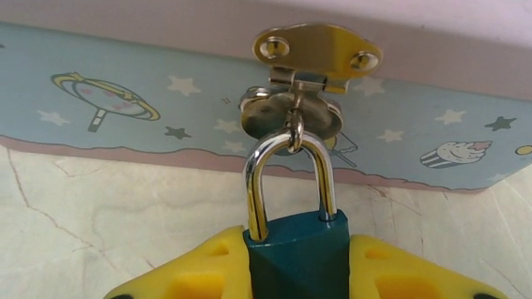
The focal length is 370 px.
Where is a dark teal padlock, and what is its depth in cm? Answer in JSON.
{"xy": [299, 270], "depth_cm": 7.3}
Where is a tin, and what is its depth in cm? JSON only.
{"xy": [188, 92], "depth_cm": 8.0}
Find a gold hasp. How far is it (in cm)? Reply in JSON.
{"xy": [317, 48], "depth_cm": 6.3}
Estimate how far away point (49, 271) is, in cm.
9.3
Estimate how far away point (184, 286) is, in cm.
7.0
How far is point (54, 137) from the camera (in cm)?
10.1
